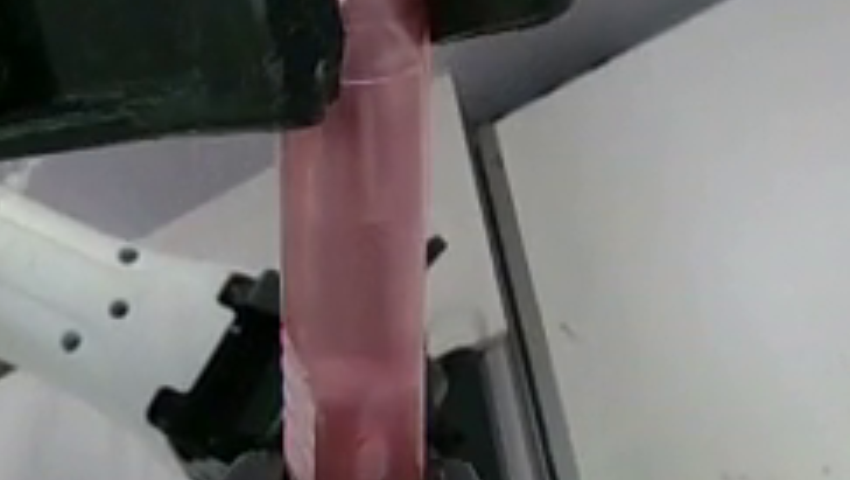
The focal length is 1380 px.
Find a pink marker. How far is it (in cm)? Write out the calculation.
Position in the image: (351, 166)
Edge pixels: (283, 335), (420, 336)
Span in the image = sqrt((420 - 283)^2 + (336 - 335)^2) = 137 px
Real span ≈ 1.3 cm
Distance = focal length * real span / span in the image = 1380 * 1.3 / 137 = 13.1 cm
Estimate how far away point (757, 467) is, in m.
0.502
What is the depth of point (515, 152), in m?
0.686
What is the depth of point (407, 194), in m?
0.128
